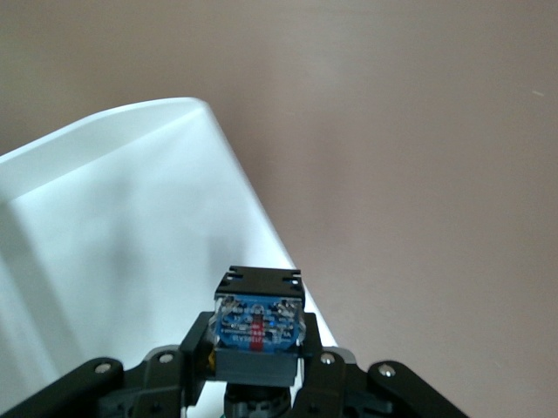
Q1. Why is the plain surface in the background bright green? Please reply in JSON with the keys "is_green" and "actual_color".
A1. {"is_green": false, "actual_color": "brownish beige"}

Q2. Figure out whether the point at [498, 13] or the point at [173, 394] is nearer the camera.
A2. The point at [173, 394]

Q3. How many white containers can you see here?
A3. There is one white container.

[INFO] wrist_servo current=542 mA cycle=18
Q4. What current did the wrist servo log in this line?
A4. 542 mA

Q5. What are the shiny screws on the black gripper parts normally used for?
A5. Screws like those are used to fasten parts together.

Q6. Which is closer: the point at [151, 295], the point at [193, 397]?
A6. The point at [193, 397]

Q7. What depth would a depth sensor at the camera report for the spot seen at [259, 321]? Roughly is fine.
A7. Approx. 126 mm

